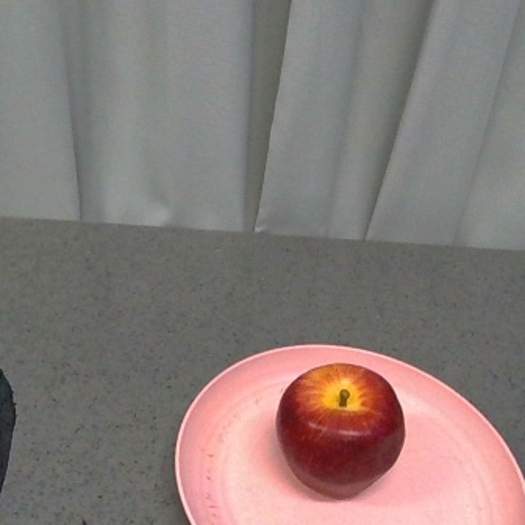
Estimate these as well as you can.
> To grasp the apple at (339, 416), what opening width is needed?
Just about 0.080 meters.
